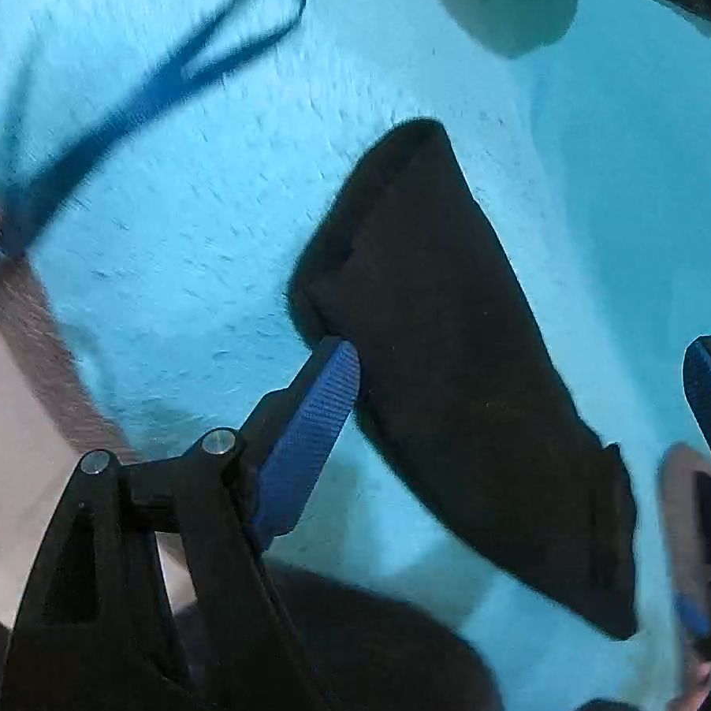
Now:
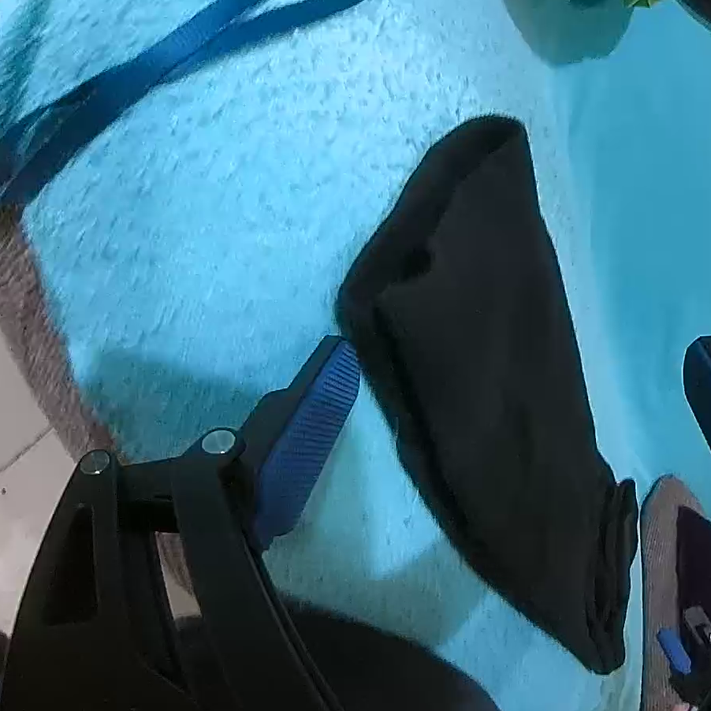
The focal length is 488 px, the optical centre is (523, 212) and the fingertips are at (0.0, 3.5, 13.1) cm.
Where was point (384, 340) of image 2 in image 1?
[324, 325]
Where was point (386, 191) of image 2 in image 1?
[322, 199]
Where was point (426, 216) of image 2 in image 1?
[358, 219]
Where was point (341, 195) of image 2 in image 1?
[279, 206]
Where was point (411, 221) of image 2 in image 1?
[347, 221]
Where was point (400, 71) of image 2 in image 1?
[328, 92]
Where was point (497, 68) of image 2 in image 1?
[438, 72]
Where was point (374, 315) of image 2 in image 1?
[311, 303]
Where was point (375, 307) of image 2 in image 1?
[312, 296]
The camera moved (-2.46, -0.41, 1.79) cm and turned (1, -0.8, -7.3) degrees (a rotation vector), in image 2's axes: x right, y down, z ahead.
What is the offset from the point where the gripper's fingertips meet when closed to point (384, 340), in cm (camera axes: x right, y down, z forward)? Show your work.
In image 1: (324, 325)
Lens distortion: too large to triangulate
Depth by eye: about 11.8 cm
Right of the camera: about -3.5 cm
Down from the camera: about 3.3 cm
Offset = (right, down, depth) - fingertips = (-3.5, 3.3, 11.8) - (0.0, 3.5, 13.1) = (-3.5, -0.2, -1.3) cm
Between the fingers? maybe
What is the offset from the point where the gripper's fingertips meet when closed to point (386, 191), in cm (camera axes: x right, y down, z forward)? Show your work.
In image 1: (322, 199)
Lens distortion: too large to triangulate
Depth by eye: about 14.6 cm
Right of the camera = (x - centre x) * depth / focal length = (386 - 523) * 14.6 / 488 = -4.1 cm
Down from the camera = (y - centre y) * depth / focal length = (191 - 212) * 14.6 / 488 = -0.6 cm
Offset = (right, down, depth) - fingertips = (-4.1, -0.6, 14.6) - (0.0, 3.5, 13.1) = (-4.1, -4.1, 1.5) cm
Between the fingers? no
